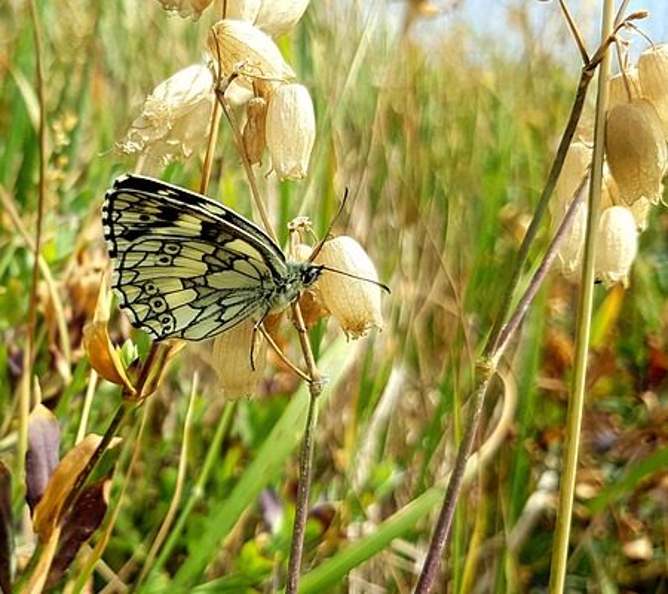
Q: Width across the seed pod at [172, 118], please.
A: 1.1 cm
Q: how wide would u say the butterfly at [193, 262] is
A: 3.0 cm
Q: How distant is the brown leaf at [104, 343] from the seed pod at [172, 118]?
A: 3.5 cm
